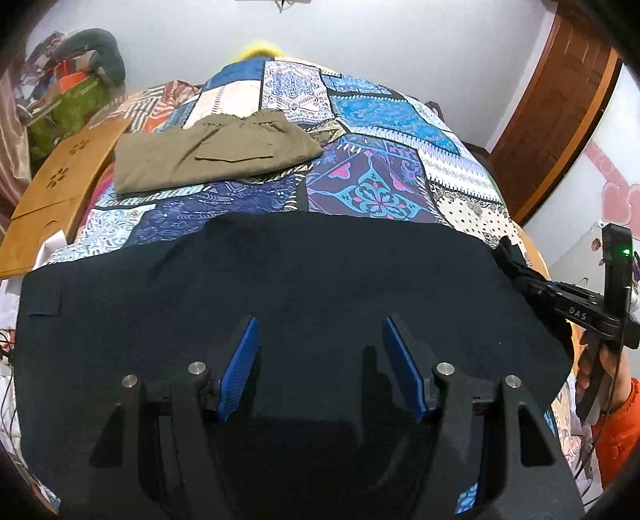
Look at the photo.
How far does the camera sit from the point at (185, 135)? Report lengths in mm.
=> Close to 326 millimetres.
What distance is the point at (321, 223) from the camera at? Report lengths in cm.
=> About 20.3 centimetres.
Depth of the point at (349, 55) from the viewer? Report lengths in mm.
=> That's 1126 millimetres.
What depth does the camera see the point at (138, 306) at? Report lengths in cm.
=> Looks like 14.1 centimetres.
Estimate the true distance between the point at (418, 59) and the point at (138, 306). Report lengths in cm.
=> About 188.5 centimetres apart.
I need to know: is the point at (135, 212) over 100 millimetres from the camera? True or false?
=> true
